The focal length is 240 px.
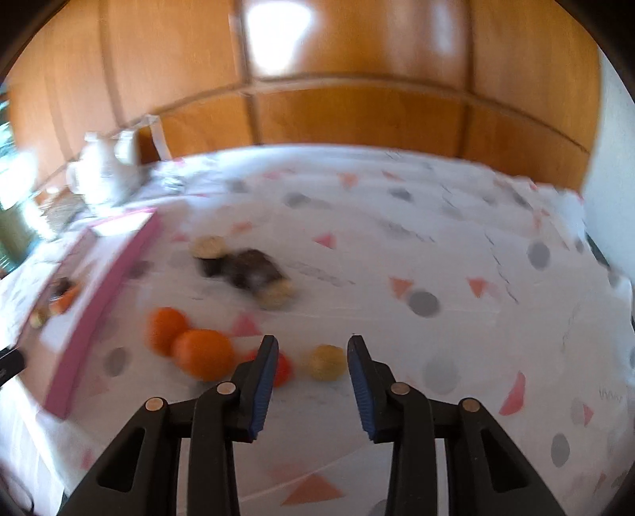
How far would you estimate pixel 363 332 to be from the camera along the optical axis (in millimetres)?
177

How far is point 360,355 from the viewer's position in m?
0.10

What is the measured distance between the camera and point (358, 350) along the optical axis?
0.10 m

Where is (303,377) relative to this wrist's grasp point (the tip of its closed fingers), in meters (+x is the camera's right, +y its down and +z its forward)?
(-0.007, 0.031, 0.026)

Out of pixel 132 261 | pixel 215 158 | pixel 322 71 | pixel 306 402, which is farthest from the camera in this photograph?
pixel 215 158

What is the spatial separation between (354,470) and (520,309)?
8.04 inches

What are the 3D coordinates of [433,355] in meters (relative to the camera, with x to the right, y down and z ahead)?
(0.090, 0.057, 0.157)

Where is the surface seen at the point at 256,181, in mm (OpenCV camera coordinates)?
(-77, -134, 320)

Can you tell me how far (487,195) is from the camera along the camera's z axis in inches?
12.28

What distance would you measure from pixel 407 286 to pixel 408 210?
121 millimetres

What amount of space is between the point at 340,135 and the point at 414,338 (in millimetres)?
365

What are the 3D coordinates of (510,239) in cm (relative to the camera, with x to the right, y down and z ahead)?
(21.7, -4.1, 19.8)

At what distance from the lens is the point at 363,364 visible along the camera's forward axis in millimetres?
91

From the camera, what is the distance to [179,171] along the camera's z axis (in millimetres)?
427

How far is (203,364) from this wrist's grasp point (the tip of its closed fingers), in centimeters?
7.1

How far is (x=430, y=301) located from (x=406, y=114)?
33.1cm

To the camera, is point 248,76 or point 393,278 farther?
point 248,76

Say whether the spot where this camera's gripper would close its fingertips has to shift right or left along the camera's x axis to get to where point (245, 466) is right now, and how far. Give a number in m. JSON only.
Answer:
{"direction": "left", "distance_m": 0.041}

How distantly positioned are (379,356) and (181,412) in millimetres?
134

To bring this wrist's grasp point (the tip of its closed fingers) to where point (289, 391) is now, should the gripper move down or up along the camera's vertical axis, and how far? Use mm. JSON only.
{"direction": "down", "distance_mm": 39}

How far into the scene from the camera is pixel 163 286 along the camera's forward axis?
21.8 cm

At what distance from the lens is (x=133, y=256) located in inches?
9.48

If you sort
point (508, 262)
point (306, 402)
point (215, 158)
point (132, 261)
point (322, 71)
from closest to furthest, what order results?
point (306, 402) → point (508, 262) → point (132, 261) → point (322, 71) → point (215, 158)

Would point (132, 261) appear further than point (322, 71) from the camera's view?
No

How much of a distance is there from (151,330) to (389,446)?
0.583 feet

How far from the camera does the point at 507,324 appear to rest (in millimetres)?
163

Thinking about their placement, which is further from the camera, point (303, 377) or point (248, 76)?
point (248, 76)
